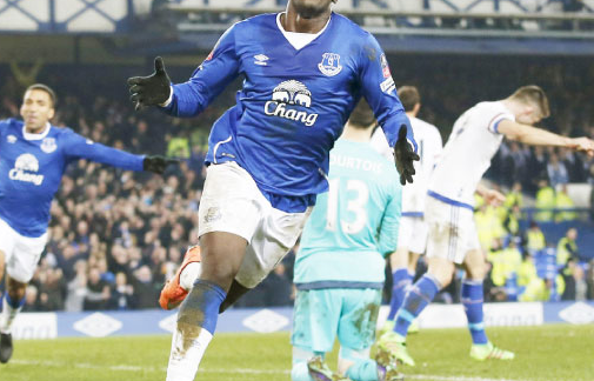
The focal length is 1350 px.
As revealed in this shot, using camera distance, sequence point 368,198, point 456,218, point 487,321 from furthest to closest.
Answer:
point 487,321
point 456,218
point 368,198

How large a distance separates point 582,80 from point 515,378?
26093 mm

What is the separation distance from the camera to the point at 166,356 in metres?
13.9

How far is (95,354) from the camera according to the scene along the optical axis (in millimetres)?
14543

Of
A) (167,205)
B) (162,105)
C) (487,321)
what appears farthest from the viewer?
(167,205)

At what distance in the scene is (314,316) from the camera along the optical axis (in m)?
9.47

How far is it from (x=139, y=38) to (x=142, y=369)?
17.3 metres

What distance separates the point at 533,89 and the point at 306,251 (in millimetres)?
3377

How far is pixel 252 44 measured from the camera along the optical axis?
706cm

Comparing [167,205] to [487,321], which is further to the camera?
[167,205]

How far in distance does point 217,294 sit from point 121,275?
52.2 feet

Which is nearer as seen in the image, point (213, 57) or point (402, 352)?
point (213, 57)

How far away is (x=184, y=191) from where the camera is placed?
89.3 ft

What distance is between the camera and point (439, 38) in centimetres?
3067

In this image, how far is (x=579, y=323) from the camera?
2125cm

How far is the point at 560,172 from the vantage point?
3099 cm

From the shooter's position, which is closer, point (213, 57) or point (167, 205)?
point (213, 57)

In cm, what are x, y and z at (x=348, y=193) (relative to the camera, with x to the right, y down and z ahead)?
(37, 2, 967)

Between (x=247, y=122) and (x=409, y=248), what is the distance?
332 inches

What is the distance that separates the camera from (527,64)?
35134 mm

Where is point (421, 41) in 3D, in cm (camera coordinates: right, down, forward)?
(279, -333, 3021)

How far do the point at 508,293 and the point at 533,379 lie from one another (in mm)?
13816

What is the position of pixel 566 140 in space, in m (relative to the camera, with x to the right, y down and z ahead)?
(1.87, -0.35, 9.40)
